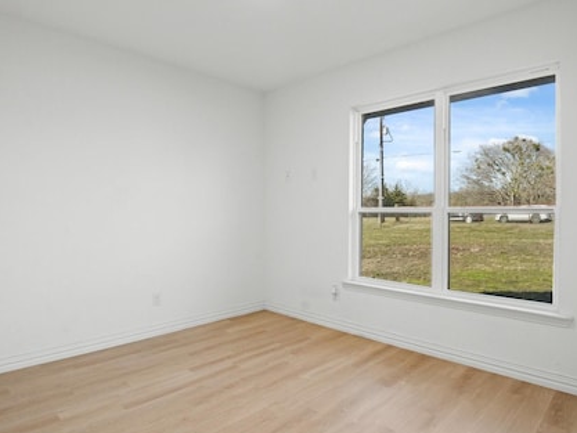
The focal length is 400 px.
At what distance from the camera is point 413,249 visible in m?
3.76

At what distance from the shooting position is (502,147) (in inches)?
126

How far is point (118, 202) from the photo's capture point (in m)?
3.71

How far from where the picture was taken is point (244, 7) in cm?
301

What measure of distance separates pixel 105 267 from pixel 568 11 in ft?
13.7

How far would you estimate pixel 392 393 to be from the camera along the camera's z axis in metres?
2.70

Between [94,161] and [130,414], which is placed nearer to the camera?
[130,414]

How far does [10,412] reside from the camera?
7.92 feet

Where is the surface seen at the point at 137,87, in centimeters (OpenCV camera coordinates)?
(-148, -126, 385)

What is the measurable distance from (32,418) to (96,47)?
300 centimetres

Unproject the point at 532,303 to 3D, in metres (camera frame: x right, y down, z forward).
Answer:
(1.84, 0.66, 3.00)

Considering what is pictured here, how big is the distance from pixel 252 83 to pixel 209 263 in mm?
2186

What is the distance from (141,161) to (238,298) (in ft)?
6.41

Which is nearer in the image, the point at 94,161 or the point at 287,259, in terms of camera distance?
the point at 94,161

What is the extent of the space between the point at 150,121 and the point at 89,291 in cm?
173

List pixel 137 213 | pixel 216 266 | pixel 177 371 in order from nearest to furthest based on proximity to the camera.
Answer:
1. pixel 177 371
2. pixel 137 213
3. pixel 216 266

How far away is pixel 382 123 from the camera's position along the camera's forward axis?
4.06m

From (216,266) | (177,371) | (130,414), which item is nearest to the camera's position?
(130,414)

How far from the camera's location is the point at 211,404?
2546mm

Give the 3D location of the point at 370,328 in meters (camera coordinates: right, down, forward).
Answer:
(0.80, 1.10, 3.88)

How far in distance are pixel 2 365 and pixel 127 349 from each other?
0.93 m

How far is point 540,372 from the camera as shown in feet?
9.33

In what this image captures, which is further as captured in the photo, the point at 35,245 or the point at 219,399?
the point at 35,245
